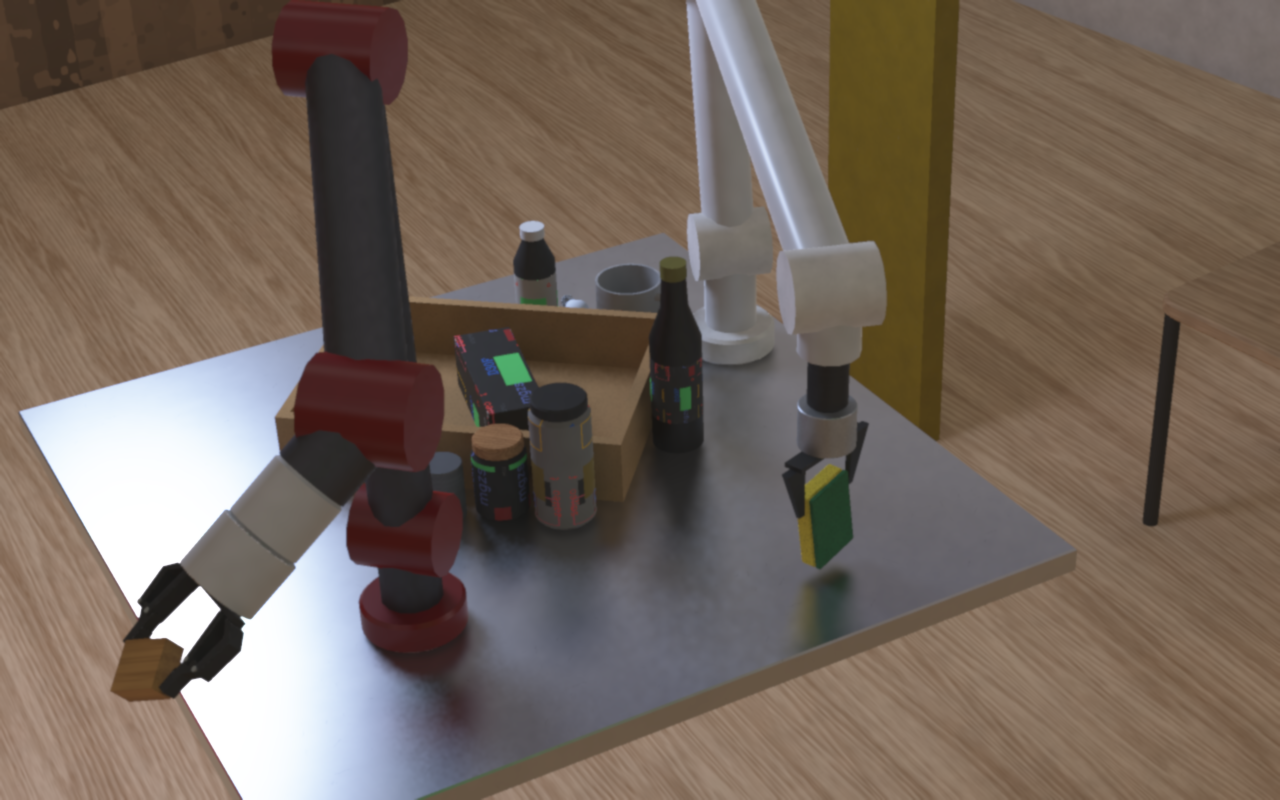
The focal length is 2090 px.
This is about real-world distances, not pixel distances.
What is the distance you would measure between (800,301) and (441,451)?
0.529m

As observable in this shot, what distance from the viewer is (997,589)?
85.77 inches

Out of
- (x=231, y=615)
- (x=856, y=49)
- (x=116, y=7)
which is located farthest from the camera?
(x=116, y=7)

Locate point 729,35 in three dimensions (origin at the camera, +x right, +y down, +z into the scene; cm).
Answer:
(9.8, -40.0, 229.3)

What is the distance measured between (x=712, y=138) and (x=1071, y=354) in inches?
79.06

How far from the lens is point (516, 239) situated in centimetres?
484.8

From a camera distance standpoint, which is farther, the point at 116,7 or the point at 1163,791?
the point at 116,7

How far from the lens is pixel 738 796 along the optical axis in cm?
318.9

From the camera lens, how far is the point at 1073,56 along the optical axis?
568.6cm

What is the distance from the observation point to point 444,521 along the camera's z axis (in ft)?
6.752

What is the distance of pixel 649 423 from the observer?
7.995 feet

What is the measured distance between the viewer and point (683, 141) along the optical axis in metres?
5.292

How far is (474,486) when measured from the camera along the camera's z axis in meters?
2.286

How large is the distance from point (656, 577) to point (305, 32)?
2.366 ft

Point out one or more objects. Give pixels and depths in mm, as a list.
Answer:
- jar (500, 472): 2253 mm
- bottle (534, 268): 2577 mm

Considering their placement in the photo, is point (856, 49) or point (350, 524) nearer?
point (350, 524)

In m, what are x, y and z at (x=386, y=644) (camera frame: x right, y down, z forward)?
(-0.254, 0.245, 2.094)

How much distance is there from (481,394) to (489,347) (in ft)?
0.358
